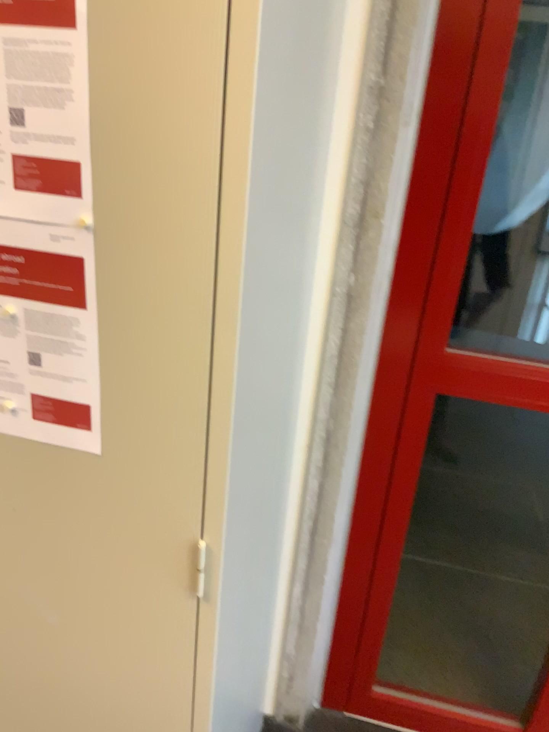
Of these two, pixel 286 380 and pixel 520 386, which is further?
pixel 520 386

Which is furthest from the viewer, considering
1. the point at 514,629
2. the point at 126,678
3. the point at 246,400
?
the point at 514,629

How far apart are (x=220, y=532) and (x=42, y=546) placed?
11.5 inches

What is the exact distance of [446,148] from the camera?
1125mm

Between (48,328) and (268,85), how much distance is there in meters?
0.39

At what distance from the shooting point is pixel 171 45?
0.60 m

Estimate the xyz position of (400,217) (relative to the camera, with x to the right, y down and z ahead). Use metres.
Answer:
(0.24, -0.27, 1.17)

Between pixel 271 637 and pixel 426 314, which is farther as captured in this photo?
pixel 271 637

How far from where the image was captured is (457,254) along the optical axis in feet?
3.86

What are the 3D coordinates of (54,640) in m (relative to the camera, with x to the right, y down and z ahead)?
(-0.35, 0.45, 0.98)

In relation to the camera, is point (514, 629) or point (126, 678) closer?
point (126, 678)

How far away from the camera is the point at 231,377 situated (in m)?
0.72

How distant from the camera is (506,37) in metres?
1.03

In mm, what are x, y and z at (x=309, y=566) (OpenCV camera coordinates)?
(83, 491, 1445)

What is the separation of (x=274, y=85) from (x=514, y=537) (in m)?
2.36

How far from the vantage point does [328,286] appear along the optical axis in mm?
1197

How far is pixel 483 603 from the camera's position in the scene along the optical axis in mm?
2160

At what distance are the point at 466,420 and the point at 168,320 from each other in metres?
3.04

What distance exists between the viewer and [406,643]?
1.97 m

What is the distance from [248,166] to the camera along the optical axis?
0.65 meters

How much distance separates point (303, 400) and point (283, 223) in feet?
1.80

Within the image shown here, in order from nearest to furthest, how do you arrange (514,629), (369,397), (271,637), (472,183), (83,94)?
(83,94)
(472,183)
(369,397)
(271,637)
(514,629)

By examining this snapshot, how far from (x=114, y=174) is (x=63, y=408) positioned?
1.04ft
